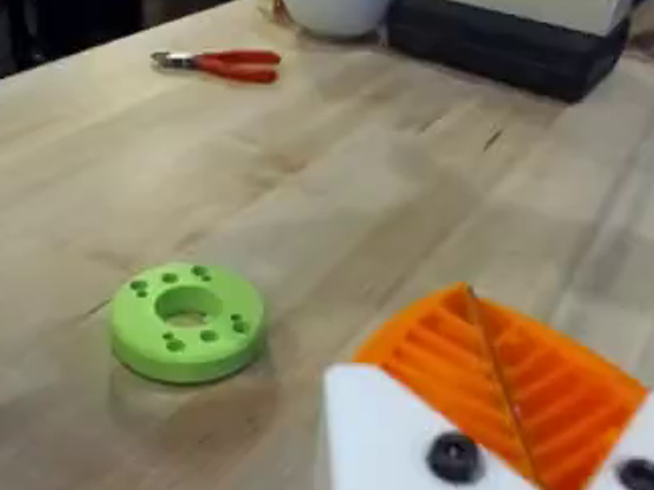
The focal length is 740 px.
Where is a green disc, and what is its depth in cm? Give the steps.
Location: (185, 306)
Endpoints: (112, 323), (264, 323)
Apparent span = 264 - 112 = 152 px
Actual span ≈ 8.2 cm
Depth = focal length × actual span / apparent span = 740 × 8.2 / 152 = 39.9 cm
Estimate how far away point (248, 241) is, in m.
0.51
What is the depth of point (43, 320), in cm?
42.6
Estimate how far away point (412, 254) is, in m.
0.51
